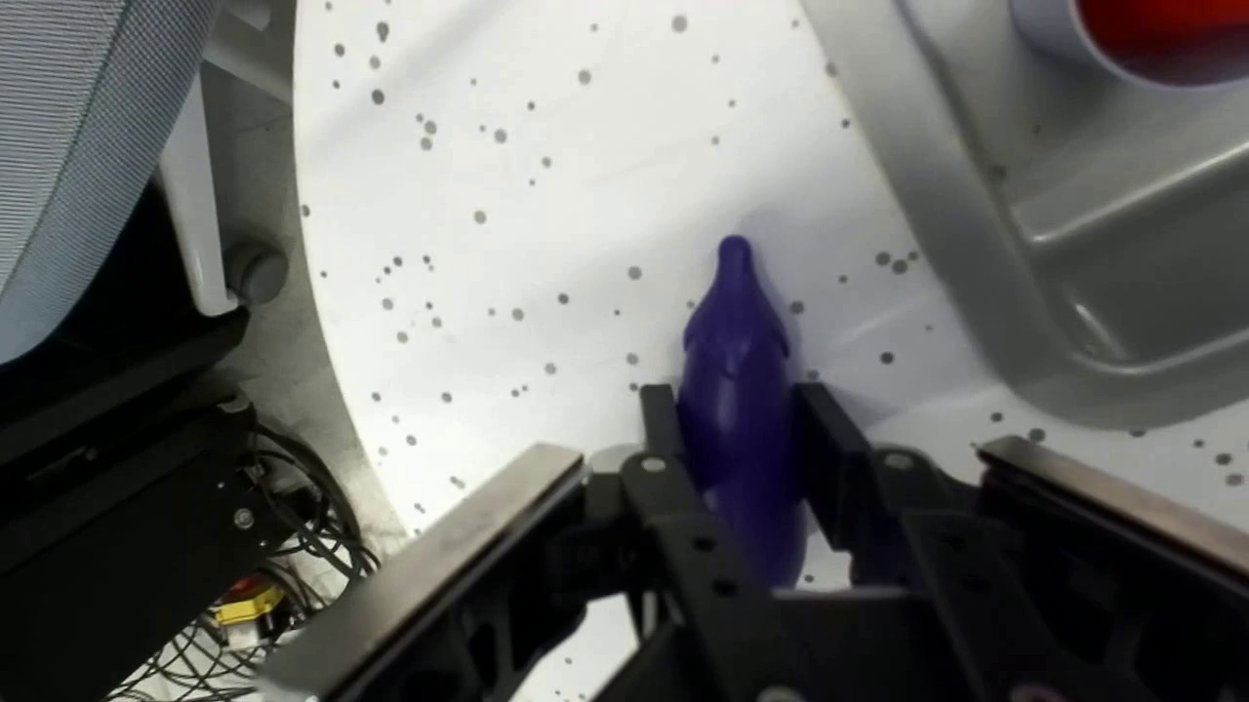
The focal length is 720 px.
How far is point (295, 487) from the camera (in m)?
0.941
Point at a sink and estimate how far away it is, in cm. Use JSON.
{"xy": [942, 194], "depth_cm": 14.3}
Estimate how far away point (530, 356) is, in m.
0.192
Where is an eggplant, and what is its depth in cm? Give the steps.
Pixel: (740, 438)
Edge pixels: (678, 419), (795, 407)
Apparent size = √((795 − 678)² + (419 − 407)²) = 118 px
Real size ≈ 2.5 cm
Distance = focal length × real size / apparent size = 720 × 2.5 / 118 = 15.3 cm
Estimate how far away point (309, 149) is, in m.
0.184
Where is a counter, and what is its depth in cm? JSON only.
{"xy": [545, 224], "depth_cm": 17.6}
